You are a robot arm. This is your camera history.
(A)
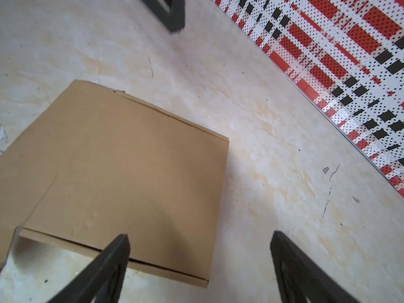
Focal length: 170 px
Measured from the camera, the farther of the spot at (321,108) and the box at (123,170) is the spot at (321,108).
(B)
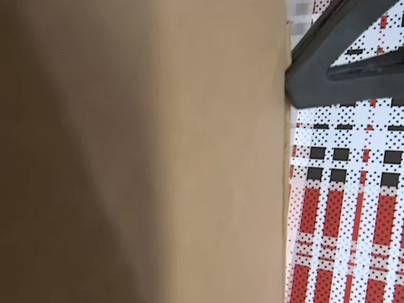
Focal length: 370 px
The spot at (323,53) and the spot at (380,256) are 47.2 cm apart.
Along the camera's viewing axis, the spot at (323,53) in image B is 15.2 cm out.
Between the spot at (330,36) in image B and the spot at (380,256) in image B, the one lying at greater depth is the spot at (380,256) in image B.
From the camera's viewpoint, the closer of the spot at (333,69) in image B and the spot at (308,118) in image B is the spot at (333,69) in image B.
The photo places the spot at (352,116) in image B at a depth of 59.8 cm.
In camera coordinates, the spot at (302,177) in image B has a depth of 60.3 cm.
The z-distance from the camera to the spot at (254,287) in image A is 20.9 cm.
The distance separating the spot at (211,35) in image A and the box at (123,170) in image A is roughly 40.2 cm.
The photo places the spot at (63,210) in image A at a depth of 13.5 cm.
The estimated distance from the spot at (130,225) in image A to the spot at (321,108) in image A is 55.4 cm.
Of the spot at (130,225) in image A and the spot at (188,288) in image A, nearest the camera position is the spot at (130,225) in image A.
